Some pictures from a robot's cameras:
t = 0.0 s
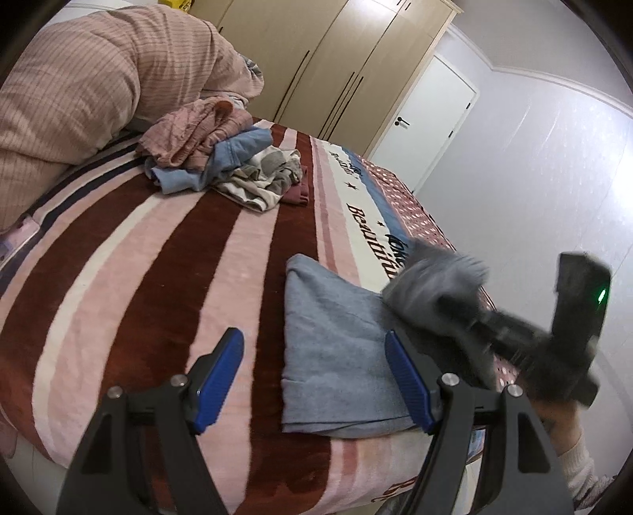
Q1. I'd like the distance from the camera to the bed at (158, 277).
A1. about 21.8 cm

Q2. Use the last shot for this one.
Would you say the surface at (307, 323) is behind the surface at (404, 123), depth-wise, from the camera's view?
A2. no

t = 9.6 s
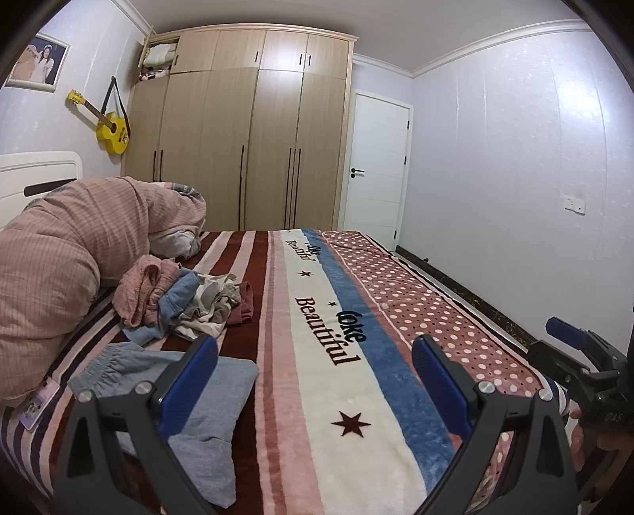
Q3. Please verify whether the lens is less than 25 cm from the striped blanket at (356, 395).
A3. no

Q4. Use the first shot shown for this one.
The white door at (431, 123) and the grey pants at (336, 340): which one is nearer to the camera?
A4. the grey pants

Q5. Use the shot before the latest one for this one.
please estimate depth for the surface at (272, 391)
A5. about 19.5 cm

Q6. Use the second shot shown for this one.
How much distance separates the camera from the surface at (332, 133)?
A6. about 198.6 cm

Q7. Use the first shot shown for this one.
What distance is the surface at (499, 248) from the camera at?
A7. about 163.5 cm

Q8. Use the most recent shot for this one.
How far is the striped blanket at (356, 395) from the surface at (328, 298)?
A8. about 35.9 cm

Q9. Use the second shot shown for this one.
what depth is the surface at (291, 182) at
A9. about 207.9 cm

